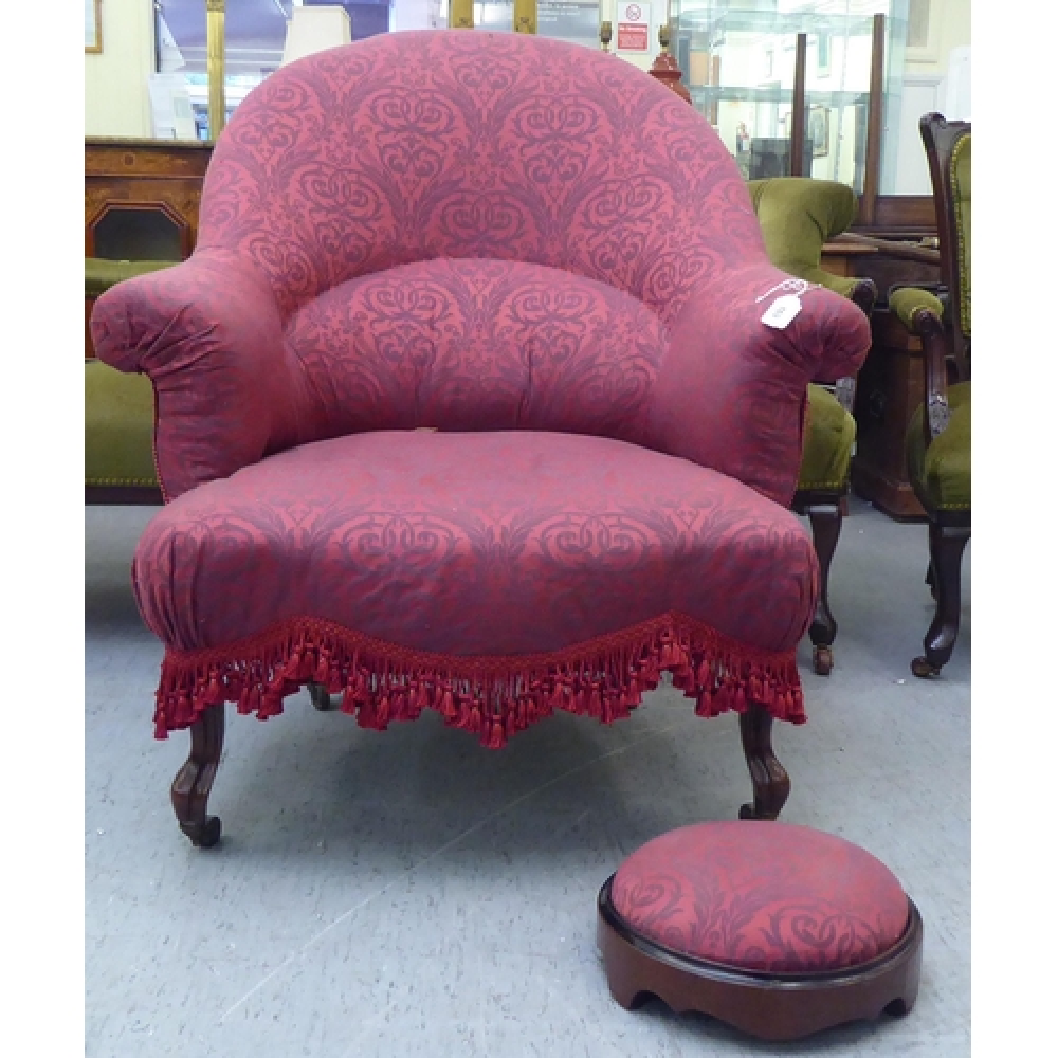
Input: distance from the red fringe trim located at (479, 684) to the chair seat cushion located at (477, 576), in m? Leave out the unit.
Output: 0.12
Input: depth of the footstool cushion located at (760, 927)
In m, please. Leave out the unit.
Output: 1.68
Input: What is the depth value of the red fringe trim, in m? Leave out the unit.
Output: 1.90
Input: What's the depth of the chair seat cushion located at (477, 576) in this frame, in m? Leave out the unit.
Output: 1.86
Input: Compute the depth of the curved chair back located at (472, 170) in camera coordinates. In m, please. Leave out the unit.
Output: 2.33
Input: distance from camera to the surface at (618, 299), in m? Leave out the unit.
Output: 2.30
